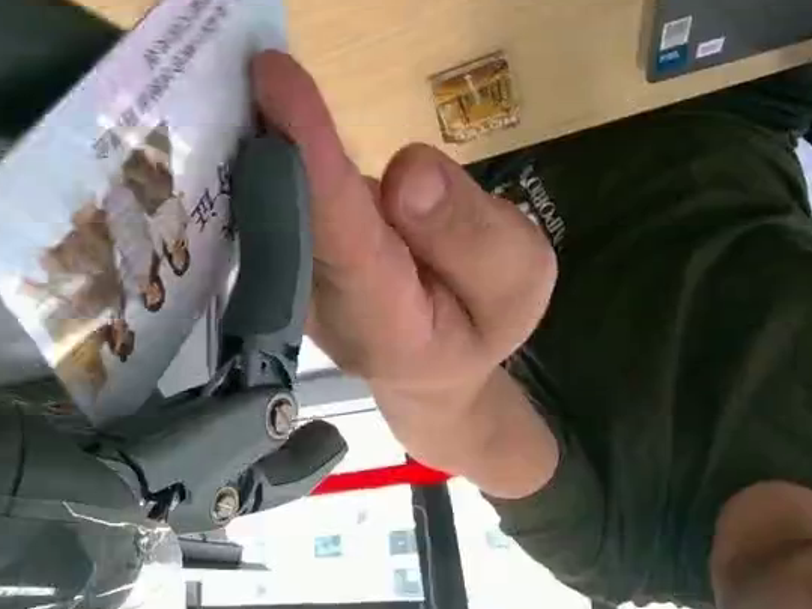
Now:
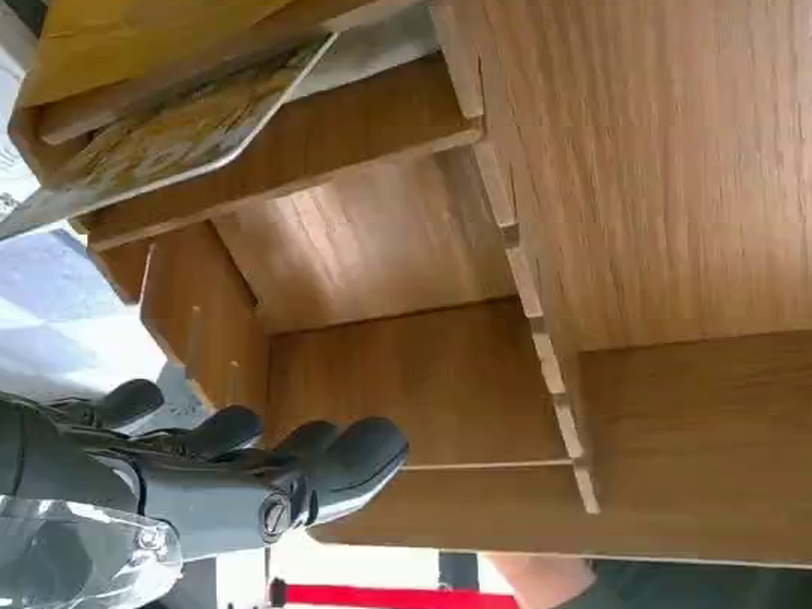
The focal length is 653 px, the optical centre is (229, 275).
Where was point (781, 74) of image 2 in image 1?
out of view
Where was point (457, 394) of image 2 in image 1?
out of view
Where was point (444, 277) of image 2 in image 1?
out of view
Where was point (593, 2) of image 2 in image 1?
out of view
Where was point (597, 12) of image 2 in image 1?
out of view
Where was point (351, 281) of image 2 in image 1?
out of view
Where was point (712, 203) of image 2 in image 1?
out of view
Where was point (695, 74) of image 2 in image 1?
out of view
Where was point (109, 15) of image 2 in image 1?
out of view
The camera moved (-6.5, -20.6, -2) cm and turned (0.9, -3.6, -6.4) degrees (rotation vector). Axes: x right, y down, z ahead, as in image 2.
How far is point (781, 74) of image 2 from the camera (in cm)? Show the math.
In image 1: out of view, so can't triangulate
Depth ≈ 13.6 cm
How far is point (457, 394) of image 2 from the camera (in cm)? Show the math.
In image 1: out of view, so can't triangulate
Depth ≈ 19.7 cm
